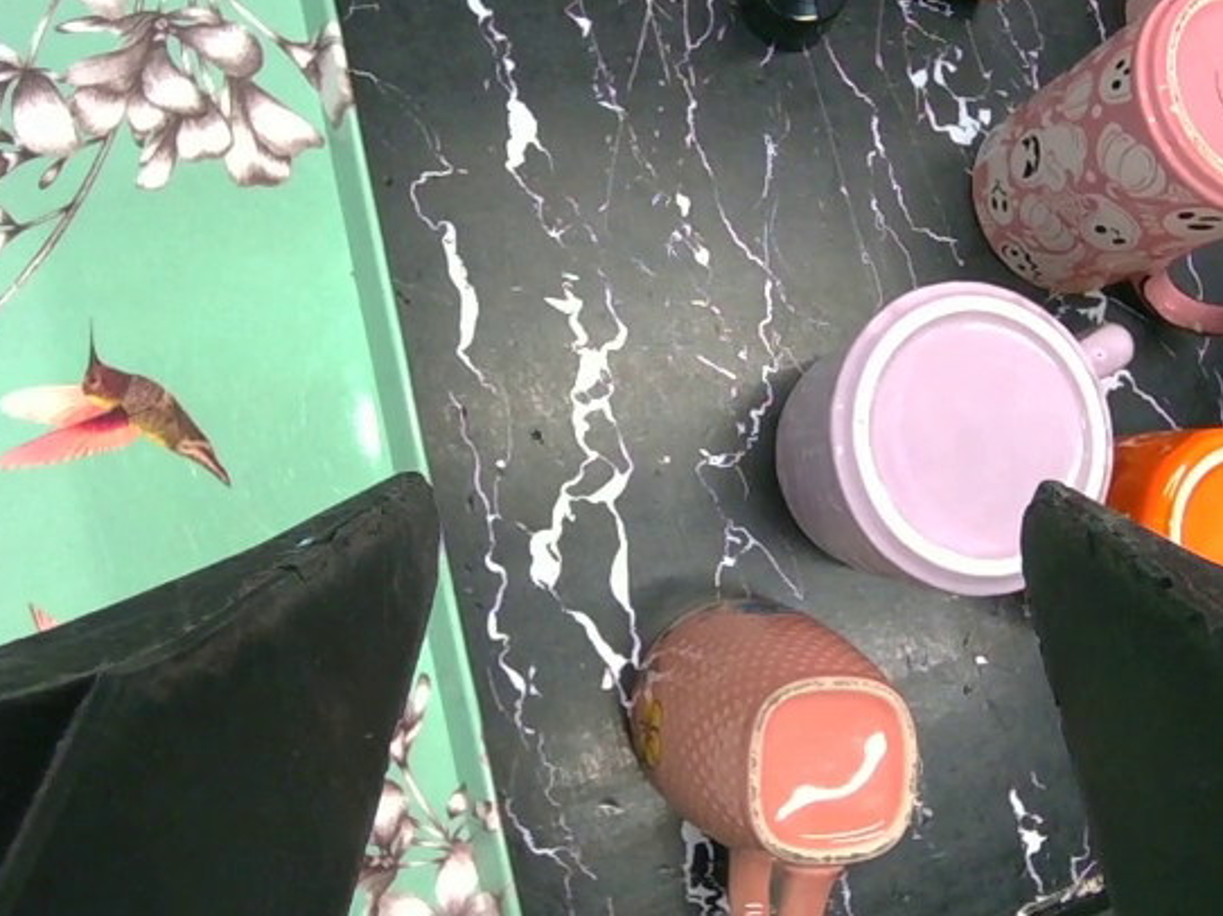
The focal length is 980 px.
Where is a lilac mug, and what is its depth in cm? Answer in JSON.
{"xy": [955, 429], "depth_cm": 31.3}
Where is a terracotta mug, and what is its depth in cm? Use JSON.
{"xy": [775, 738], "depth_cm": 26.3}
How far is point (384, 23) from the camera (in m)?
0.367
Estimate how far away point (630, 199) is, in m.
0.383
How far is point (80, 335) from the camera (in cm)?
31.9
